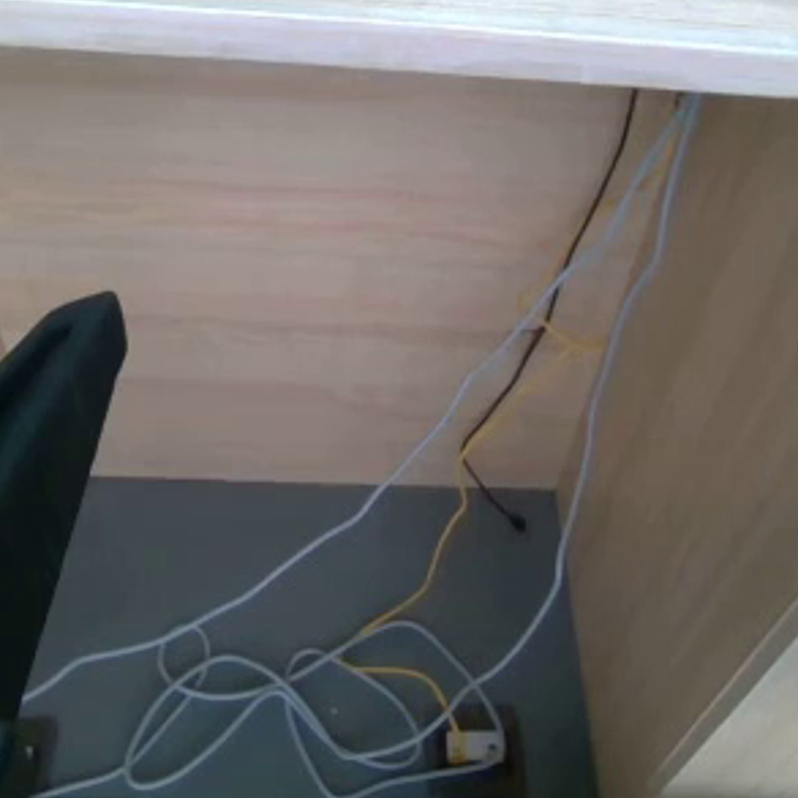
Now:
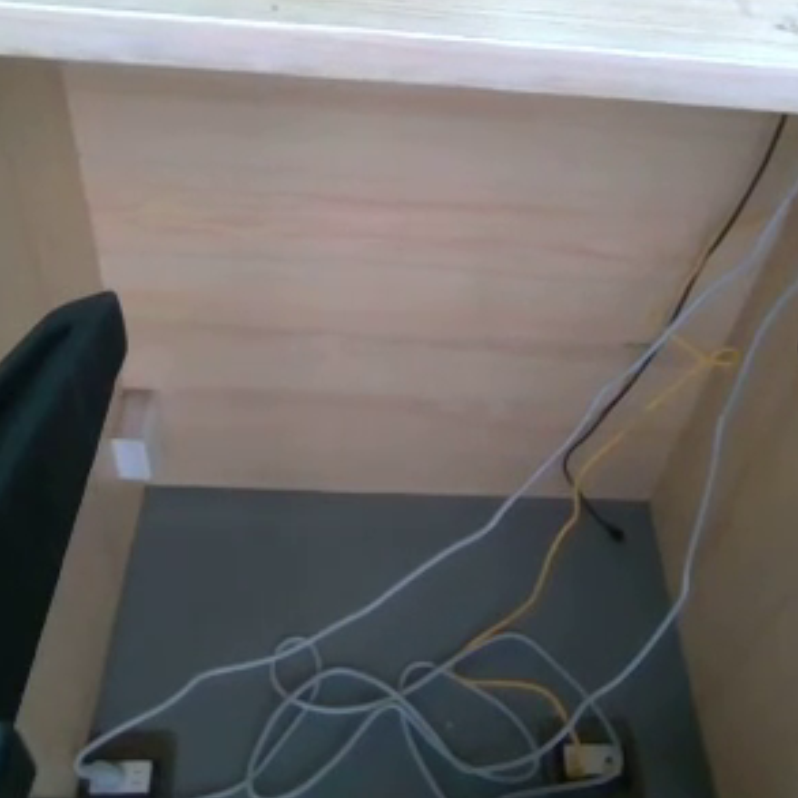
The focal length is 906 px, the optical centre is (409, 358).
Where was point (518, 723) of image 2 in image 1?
[403, 709]
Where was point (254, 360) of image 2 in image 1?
[138, 347]
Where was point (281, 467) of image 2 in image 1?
[180, 455]
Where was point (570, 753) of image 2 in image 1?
[451, 739]
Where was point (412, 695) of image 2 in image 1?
[298, 682]
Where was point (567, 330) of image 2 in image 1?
[447, 317]
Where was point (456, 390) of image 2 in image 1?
[343, 378]
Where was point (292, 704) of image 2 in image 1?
[176, 690]
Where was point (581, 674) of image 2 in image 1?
[467, 660]
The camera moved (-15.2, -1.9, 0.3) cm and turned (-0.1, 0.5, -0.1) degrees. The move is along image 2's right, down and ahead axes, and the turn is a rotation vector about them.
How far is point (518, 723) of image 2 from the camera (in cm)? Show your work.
Same point in image 1: (403, 709)
Lens distortion: small
With the camera's turn undone = (403, 709) rotated by (0.1, -0.5, 0.1) degrees = (394, 707)
Parallax in x = 394 − 518 = -124 px
Pixels from centre = 394 − 409 = -15 px
Depth = (focal length × move right − pixels from centre × move ahead) / parallax = (906 × (-15.2) − (-15) × 0.3) / (-124) = (-13771.2 − (-4.5)) / (-124) = -13766.7 / (-124) = 111.0 cm
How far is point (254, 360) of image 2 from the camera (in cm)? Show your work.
Same point in image 1: (138, 347)
Lens distortion: small
With the camera's turn undone = (138, 347) rotated by (0.1, -0.5, 0.1) degrees = (129, 345)
Parallax in x = 129 − 254 = -125 px
Pixels from centre = 129 − 409 = -280 px
Depth = (focal length × move right − pixels from centre × move ahead) / parallax = (906 × (-15.2) − (-280) × 0.3) / (-125) = (-13771.2 − (-84)) / (-125) = -13687.2 / (-125) = 109.5 cm
